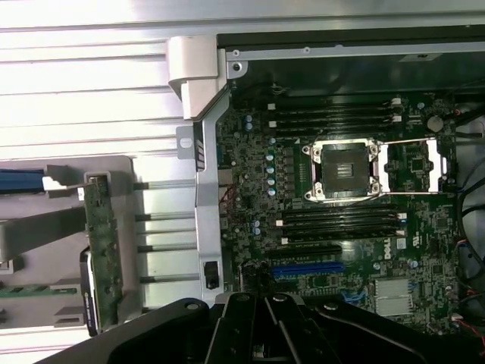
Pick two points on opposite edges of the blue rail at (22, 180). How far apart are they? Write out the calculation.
Real span ≈ 2.3 cm
Edge pixels: (22, 170), (22, 192)
Span in pixels = 192 - 170 = 22 px
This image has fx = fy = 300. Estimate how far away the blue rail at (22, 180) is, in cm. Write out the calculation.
Depth = focal length * real span / span in pixels = 300 * 2.3 / 22 = 31.4 cm
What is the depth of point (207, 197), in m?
0.214
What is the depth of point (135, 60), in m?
0.368
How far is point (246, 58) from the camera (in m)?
0.208
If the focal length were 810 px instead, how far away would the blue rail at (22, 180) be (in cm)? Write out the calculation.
Depth = focal length * real span / span in pixels = 810 * 2.3 / 22 = 84.7 cm
